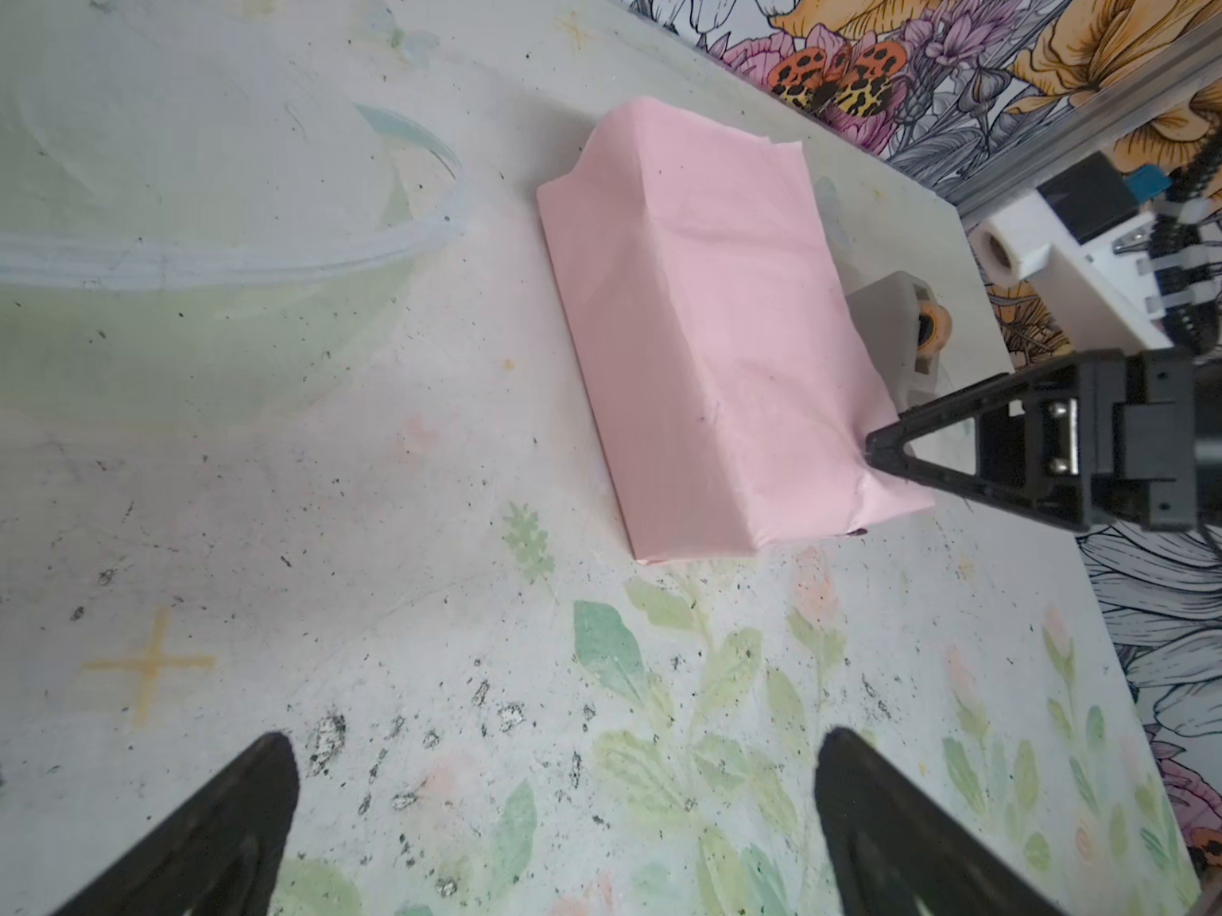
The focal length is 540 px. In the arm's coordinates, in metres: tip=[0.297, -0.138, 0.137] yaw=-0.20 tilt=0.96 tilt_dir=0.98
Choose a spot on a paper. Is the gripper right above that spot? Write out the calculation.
Paper: pixel (735, 386)
Going straight down, the gripper lands at: (388, 732)
Offset right in the picture ~ 0.121 m
Offset up in the picture ~ 0.132 m
Picture right, in the arm's axes = (cos(yaw), sin(yaw)) = (cos(-0.20), sin(-0.20)) = (0.980, -0.199)
Picture up, in the arm's axes = (-sin(yaw), cos(yaw)) = (0.199, 0.980)
Move = offset right * picture right + offset up * picture up = 0.121 * (0.980, -0.199) + 0.132 * (0.199, 0.980) = (0.145, 0.105) m
New position = tip + move = (0.297, -0.138) + (0.145, 0.105) = (0.442, -0.033) m
Distance to move = sqrt(0.145**2 + 0.105**2) = 0.179 m
Lined up (within 0.02 m)? 0.179 >= 0.02, so no
